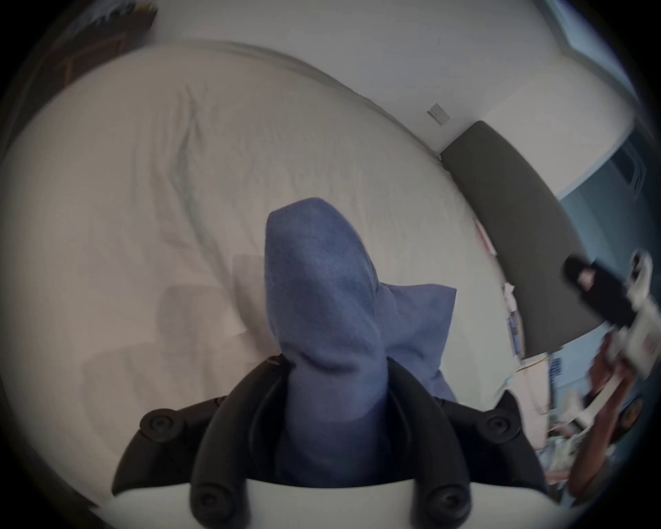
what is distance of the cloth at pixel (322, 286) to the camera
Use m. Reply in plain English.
The distance from the camera to the cloth at pixel (322, 286) is 0.080 metres.
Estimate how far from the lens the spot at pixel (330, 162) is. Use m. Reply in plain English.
The range from the camera to the spot at pixel (330, 162) is 0.271 metres.
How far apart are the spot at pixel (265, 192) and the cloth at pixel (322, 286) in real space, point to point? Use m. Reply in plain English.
A straight line from the spot at pixel (265, 192) to the cloth at pixel (322, 286) would be 0.143 metres long.
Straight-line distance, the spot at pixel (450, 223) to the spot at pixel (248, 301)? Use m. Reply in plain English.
Measured point to point, the spot at pixel (450, 223) and the spot at pixel (248, 301) are 0.549 metres apart.
